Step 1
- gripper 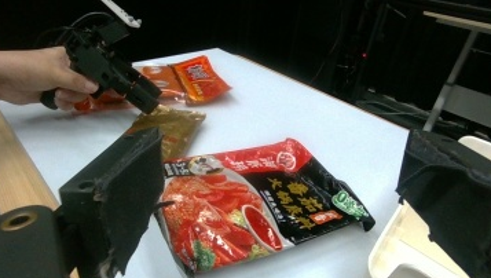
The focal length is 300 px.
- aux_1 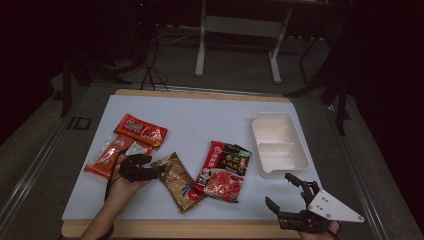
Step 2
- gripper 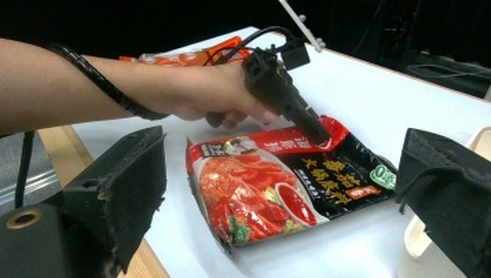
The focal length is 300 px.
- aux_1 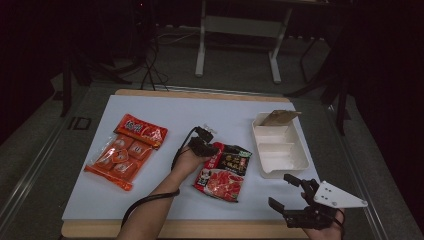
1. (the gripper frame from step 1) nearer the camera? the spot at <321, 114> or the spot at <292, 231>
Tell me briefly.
The spot at <292, 231>, by the look of it.
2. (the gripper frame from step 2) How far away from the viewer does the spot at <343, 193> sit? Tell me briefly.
29.2 cm, roughly.
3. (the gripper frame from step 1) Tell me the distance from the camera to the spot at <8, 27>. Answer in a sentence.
The depth is 98.9 cm.
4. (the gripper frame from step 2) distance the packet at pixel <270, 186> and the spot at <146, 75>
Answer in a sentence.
That's roughly 17.2 cm.
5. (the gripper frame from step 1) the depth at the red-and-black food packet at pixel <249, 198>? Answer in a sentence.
The depth is 29.6 cm.
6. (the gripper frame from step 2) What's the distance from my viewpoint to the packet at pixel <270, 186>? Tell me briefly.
Roughly 28.3 cm from the viewpoint.
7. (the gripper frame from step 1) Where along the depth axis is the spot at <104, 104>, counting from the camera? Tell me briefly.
Depth: 46.6 cm.
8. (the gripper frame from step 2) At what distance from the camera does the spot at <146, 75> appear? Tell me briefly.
Looks like 31.3 cm.
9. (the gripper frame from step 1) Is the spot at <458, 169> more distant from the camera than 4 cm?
yes
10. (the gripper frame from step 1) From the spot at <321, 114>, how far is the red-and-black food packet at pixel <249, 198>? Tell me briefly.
roughly 29.5 cm
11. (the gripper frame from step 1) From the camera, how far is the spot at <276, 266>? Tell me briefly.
27.4 cm, roughly.
